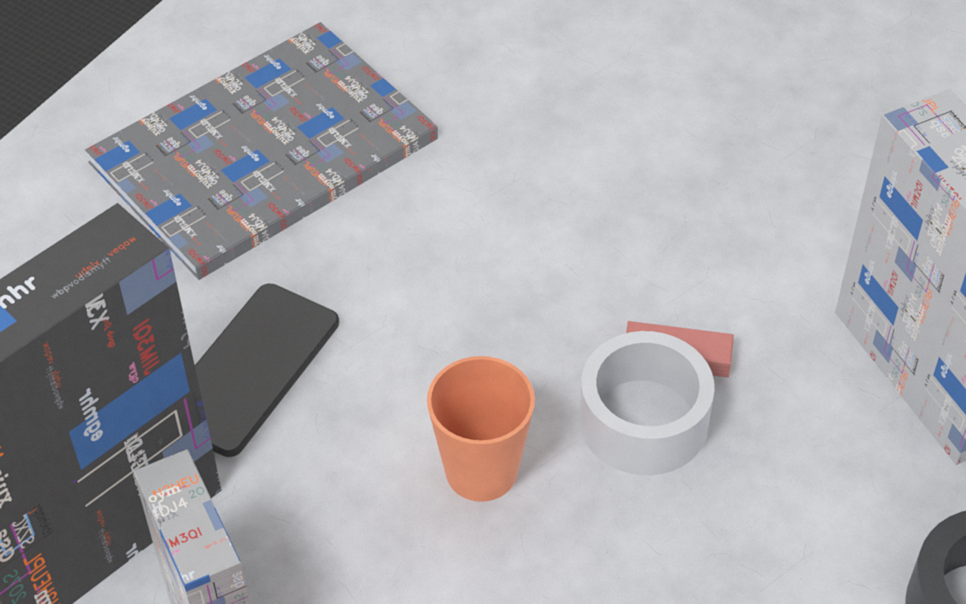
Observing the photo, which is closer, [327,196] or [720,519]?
[720,519]

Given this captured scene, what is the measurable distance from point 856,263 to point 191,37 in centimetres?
64.1

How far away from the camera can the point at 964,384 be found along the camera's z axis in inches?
50.72

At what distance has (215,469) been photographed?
130.7 cm

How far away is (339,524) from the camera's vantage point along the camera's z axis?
1314mm

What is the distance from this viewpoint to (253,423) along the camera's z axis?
4.460 feet

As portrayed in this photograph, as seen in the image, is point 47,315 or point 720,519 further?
point 720,519

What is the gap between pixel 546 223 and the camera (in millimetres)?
1493

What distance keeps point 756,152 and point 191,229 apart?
18.88 inches

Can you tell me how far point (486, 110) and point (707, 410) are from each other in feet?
1.28

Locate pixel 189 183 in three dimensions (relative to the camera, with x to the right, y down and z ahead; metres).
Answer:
(-0.243, -0.098, 1.502)

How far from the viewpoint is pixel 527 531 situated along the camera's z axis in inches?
51.54

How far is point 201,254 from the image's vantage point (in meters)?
1.45

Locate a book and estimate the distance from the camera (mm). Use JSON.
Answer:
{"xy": [260, 148], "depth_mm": 1526}

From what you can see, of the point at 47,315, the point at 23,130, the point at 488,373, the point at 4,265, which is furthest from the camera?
the point at 23,130

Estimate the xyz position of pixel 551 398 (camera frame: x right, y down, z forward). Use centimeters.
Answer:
(5.2, 7.3, 138.3)

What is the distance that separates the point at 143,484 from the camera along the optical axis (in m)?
1.14

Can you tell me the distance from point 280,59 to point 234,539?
1.574 ft
